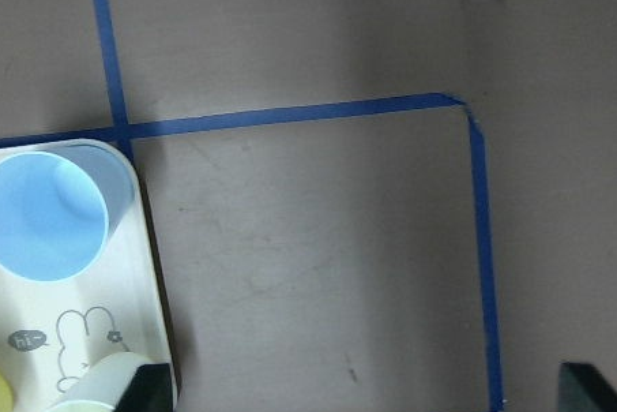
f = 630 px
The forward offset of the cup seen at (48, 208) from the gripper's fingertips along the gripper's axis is 0.26 m.
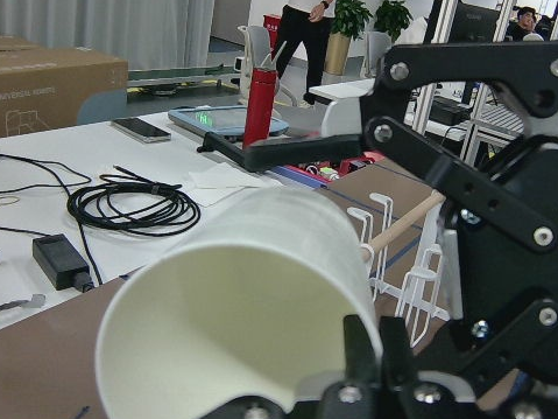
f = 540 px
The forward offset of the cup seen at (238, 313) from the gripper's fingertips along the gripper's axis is 0.04 m.
